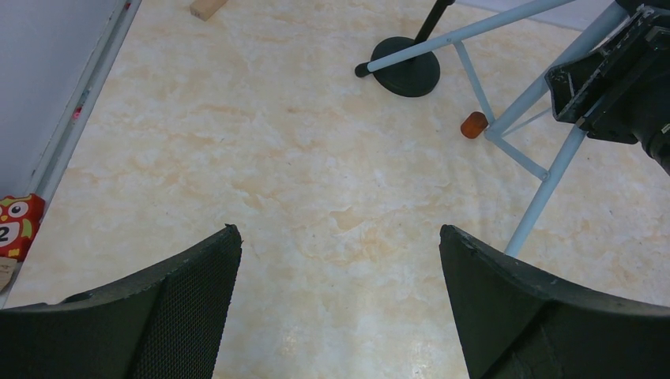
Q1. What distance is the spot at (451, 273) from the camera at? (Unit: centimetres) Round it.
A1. roughly 13 centimetres

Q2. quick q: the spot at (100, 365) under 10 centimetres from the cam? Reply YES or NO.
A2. YES

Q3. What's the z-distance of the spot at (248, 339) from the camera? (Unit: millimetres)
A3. roughly 346 millimetres

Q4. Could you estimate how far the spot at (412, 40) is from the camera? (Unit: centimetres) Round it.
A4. roughly 55 centimetres

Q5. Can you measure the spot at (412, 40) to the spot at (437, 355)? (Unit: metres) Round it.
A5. roughly 0.46 metres

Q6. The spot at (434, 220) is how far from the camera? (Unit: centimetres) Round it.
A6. roughly 44 centimetres

